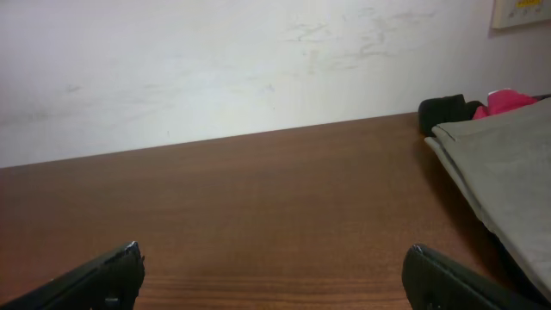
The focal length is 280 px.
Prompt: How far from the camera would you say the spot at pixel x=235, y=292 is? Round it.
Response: 0.29 metres

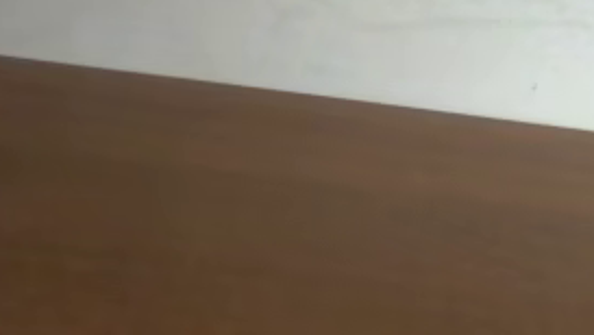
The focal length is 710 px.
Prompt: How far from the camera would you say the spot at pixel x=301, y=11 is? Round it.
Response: 0.60 metres

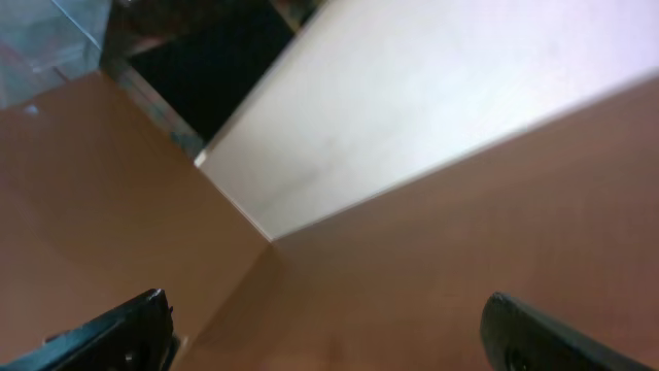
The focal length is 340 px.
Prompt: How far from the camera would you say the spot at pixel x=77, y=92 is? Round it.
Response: 0.97 metres

